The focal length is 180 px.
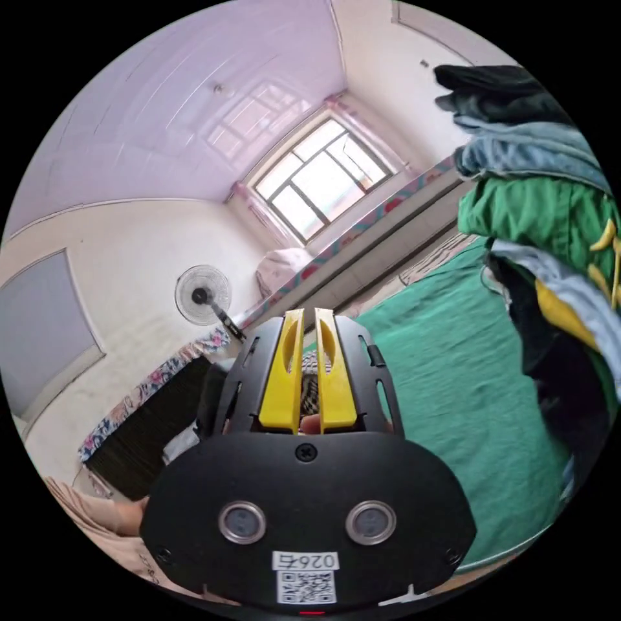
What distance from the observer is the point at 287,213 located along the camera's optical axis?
381.0 cm

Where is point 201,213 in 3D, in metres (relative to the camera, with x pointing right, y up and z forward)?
(-2.239, 2.027, 2.930)

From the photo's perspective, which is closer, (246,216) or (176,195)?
(176,195)

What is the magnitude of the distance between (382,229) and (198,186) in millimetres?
3816

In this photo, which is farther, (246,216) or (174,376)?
(246,216)

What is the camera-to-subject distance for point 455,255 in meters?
0.643

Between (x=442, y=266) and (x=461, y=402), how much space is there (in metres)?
0.629

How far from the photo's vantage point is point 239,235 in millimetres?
3483

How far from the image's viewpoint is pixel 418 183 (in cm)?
115.5

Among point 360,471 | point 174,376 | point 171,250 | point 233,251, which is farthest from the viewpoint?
point 233,251

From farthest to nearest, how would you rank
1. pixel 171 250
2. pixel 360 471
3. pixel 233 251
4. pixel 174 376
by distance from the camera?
pixel 233 251, pixel 171 250, pixel 174 376, pixel 360 471

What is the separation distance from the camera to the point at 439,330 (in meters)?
0.443

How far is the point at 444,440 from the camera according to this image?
22.2 cm

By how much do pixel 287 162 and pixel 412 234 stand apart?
3.728 m

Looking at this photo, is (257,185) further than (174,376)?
Yes

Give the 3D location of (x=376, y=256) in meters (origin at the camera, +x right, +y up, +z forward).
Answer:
(0.556, 0.521, 1.518)

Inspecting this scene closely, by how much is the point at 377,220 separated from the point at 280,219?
311.3cm

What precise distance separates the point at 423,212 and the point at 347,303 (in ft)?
3.586

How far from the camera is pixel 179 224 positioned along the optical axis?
7.852 ft

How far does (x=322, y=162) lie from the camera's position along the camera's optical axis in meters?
3.175

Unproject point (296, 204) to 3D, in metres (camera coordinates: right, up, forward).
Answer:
(-0.381, 2.514, 3.694)

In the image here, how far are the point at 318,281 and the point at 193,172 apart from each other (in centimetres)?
340.9

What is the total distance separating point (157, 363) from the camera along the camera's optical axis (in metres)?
1.362
